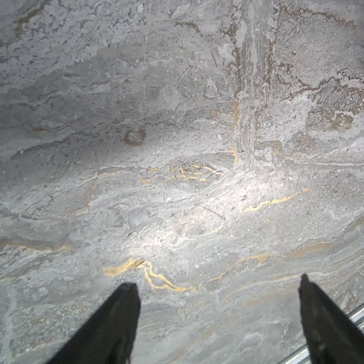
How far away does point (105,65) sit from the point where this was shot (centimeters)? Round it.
approximately 16 centimeters
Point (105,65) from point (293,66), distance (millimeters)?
approximately 138 millimeters
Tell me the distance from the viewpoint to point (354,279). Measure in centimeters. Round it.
approximately 24 centimeters
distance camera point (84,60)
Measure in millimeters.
approximately 159 millimeters
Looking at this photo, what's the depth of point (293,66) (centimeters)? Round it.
approximately 18 centimeters
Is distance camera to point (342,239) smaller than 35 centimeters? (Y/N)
Y
